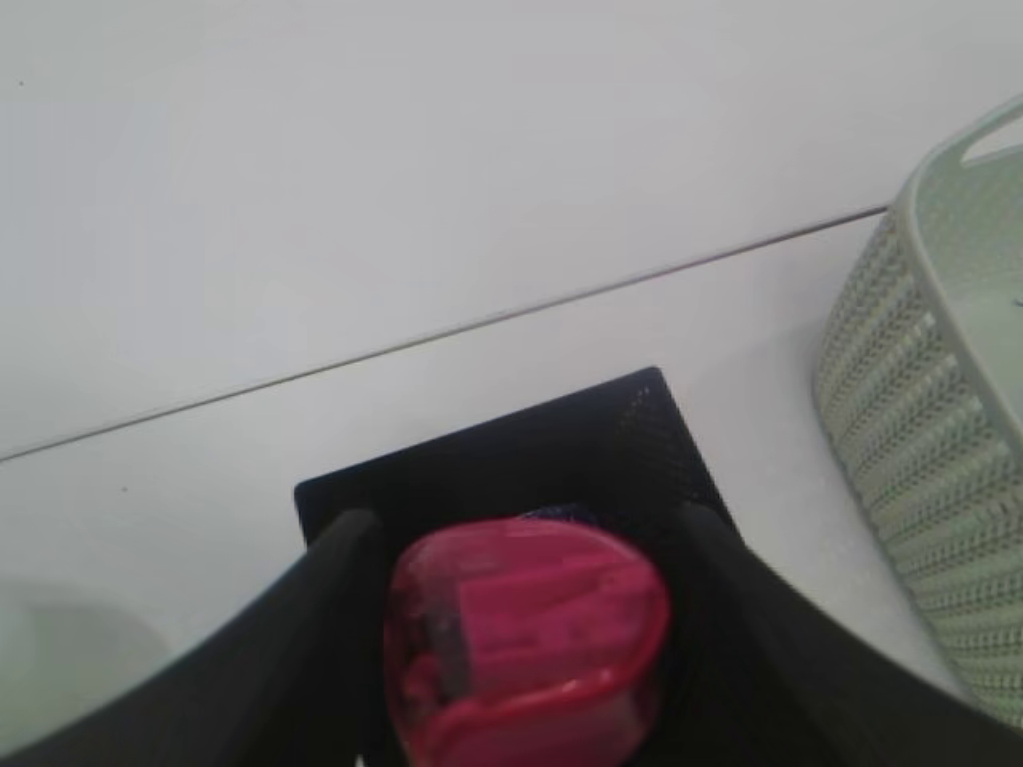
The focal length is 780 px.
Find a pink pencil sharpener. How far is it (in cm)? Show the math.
Location: (528, 623)
Opposite edges: (386, 643), (662, 643)
Size in the image = 662 − 386 = 276 px
Physical size ≈ 3.5 cm
Depth = focal length × physical size ÷ size in the image = 780 × 3.5 ÷ 276 = 9.9 cm
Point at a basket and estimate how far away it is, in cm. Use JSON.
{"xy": [918, 382], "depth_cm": 19.7}
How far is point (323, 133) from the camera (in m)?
0.302
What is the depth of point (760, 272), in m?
0.291
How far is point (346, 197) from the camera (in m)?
0.290
